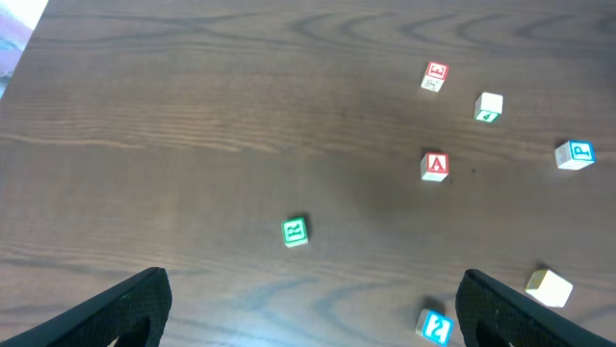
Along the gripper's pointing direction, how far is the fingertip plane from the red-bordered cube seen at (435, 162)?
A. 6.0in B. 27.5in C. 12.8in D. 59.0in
C
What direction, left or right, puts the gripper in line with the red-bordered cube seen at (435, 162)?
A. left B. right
B
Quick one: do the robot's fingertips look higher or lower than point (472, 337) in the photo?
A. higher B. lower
A
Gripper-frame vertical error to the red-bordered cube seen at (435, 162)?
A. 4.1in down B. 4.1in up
A
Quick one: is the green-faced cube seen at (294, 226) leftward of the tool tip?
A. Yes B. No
A
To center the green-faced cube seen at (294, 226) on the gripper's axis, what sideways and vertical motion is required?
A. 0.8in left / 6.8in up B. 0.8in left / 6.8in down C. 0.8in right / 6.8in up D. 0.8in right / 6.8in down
B
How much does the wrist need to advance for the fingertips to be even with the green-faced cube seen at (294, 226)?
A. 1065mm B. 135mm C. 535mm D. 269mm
D
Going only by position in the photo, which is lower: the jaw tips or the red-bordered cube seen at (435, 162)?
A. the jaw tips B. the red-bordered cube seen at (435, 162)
A
